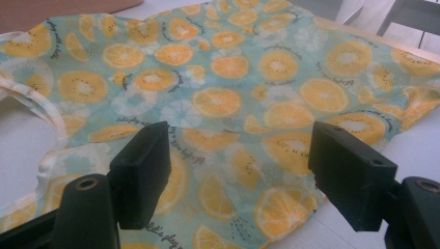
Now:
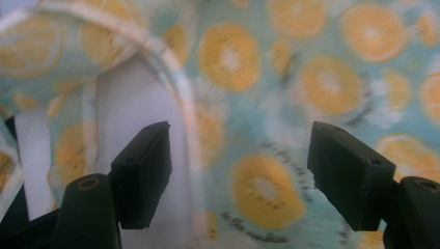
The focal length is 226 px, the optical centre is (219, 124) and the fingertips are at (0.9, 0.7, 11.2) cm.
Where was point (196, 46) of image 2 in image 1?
[55, 85]
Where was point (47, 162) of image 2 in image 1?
out of view
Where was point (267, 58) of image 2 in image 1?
[110, 80]
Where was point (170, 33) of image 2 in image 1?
[32, 80]
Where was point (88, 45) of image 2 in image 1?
out of view
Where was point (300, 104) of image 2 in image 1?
[137, 92]
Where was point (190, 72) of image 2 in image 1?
[54, 100]
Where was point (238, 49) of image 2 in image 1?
[88, 82]
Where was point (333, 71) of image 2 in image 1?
[154, 73]
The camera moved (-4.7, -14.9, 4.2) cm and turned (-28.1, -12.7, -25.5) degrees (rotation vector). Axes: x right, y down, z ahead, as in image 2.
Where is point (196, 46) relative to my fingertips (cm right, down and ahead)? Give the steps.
Same point in image 1: (55, 85)
Lens distortion: small
Without the rotation = (55, 85) rotated by (28.1, 12.7, 25.5) degrees = (147, -110)
Parallax in y = -110 − 46 = -156 px
Pixels from centre = -110 − 124 = -234 px
Depth = (focal length × move down − pixels from centre × move ahead) ÷ parallax = (226 × (-14.9) − (-234) × 4.2) ÷ (-156) = (-3367.4 − (-982.8)) ÷ (-156) = -2384.6 ÷ (-156) = 15.3 cm
Right of the camera = (x − centre x) × depth ÷ focal length = (196 − 219) × 15.3 ÷ 226 = -1.6 cm
Down from the camera = (y − centre y) × depth ÷ focal length = (46 − 124) × 15.3 ÷ 226 = -5.3 cm
From the fingertips = (right, down, depth) − fingertips = (-1.6, -5.3, 15.3) − (0.9, 0.7, 11.2) = (-2.5, -6.0, 4.1) cm
Between the fingers? no
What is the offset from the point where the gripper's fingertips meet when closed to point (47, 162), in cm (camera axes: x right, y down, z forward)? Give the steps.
Same point in image 1: out of view, so can't triangulate
Depth ≈ 14.6 cm
Right of the camera ≈ -11.3 cm
Down from the camera ≈ 2.5 cm
From the fingertips = (right, down, depth) − fingertips = (-11.3, 2.5, 14.6) − (0.9, 0.7, 11.2) = (-12.2, 1.8, 3.4) cm
Between the fingers? no
